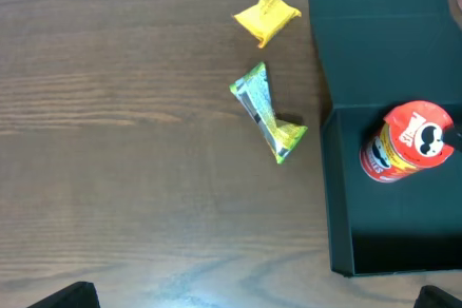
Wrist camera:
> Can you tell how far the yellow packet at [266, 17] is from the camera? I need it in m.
Roughly 0.455 m.
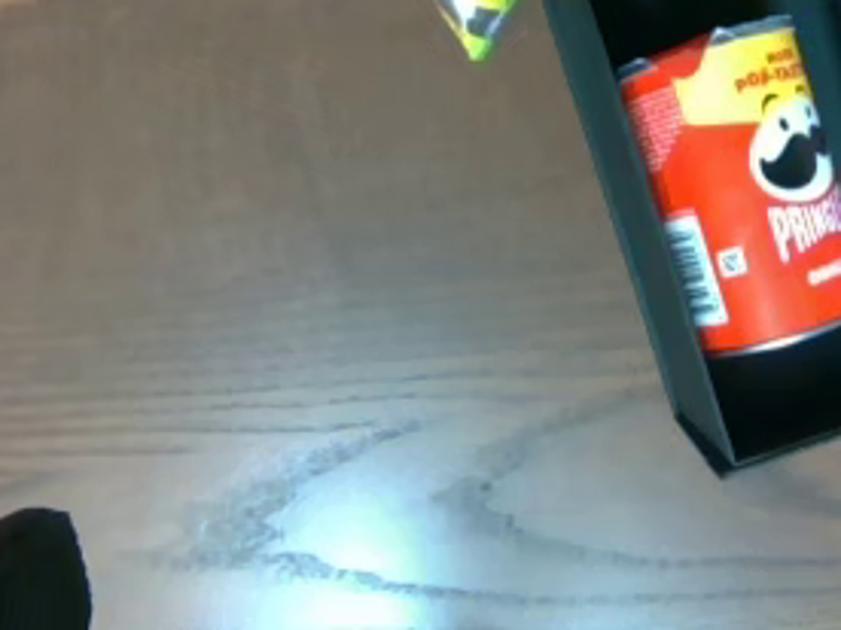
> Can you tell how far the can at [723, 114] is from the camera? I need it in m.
Roughly 0.311 m.
